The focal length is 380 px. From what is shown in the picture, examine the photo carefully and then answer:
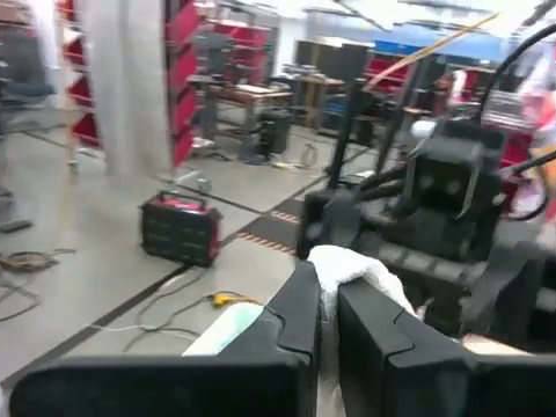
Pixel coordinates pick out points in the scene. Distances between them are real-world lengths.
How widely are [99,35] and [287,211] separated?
216.9 centimetres

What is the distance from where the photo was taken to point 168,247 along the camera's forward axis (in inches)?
103.30

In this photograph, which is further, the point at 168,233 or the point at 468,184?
the point at 168,233

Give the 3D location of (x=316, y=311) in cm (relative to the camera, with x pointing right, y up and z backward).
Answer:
(0.8, -2.0, -7.4)

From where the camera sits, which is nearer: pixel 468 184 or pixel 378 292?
pixel 378 292

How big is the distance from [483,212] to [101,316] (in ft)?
7.138

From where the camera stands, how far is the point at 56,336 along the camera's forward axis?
1874 mm

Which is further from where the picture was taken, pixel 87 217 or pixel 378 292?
pixel 87 217

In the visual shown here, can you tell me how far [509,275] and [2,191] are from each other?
12.075ft

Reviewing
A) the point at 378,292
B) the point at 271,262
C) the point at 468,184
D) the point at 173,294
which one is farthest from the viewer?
the point at 271,262

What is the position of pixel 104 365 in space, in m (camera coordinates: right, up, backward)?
(-0.016, -0.014, -0.035)

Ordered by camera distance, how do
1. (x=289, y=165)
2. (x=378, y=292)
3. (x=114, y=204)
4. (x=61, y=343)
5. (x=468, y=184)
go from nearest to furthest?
(x=378, y=292)
(x=468, y=184)
(x=61, y=343)
(x=114, y=204)
(x=289, y=165)

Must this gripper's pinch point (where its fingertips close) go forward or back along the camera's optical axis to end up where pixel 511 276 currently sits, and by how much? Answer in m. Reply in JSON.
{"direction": "forward", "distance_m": 0.089}

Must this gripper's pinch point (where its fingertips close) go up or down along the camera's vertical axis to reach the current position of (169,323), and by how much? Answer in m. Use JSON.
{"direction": "down", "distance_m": 0.610}

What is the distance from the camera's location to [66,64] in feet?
10.992

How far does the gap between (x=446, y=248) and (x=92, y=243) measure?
9.365ft

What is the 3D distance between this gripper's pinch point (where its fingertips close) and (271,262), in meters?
2.693

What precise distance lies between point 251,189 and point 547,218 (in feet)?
8.786

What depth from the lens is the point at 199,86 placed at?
3451 mm

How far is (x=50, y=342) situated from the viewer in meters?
1.838

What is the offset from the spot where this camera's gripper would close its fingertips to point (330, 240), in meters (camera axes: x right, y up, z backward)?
(0.023, -0.002, -0.152)

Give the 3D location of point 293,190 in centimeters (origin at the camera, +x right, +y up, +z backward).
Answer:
(17.9, 20.1, -423.5)

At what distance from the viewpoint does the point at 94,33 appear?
3.019 meters

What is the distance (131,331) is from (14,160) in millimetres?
2899

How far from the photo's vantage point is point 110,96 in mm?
3183

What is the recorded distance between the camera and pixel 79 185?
3563mm

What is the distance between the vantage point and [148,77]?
9.919 feet
